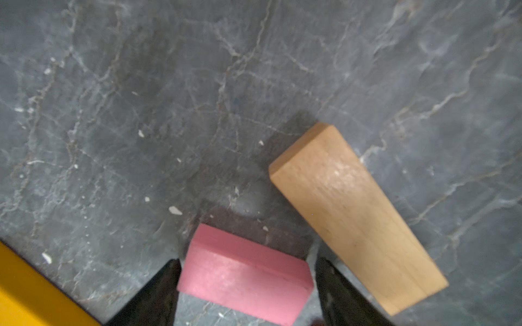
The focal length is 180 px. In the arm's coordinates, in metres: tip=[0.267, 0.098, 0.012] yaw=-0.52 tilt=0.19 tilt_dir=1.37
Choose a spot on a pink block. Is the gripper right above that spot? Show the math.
Pink block: pixel (236, 273)
Going straight down, the gripper lands at: (255, 267)
Offset right in the picture ≈ -0.008 m
Offset up in the picture ≈ 0.006 m (measured in the arm's xy plane; from this camera angle, the point appears below the landing spot)
Picture right, in the arm's axes = (cos(yaw), sin(yaw)) = (cos(-0.52), sin(-0.52)) = (0.868, -0.497)
Picture up, in the arm's axes = (-sin(yaw), cos(yaw)) = (0.497, 0.868)
Move = offset right × picture right + offset up × picture up = -0.008 × (0.868, -0.497) + 0.006 × (0.497, 0.868) = (-0.004, 0.009) m
Target = tip + move = (0.267, 0.098) + (-0.004, 0.009) = (0.263, 0.107) m
Length of the move = √((-0.004)² + 0.009²) = 0.010 m
Lined up (within 0.02 m)? 0.010 < 0.02, so yes
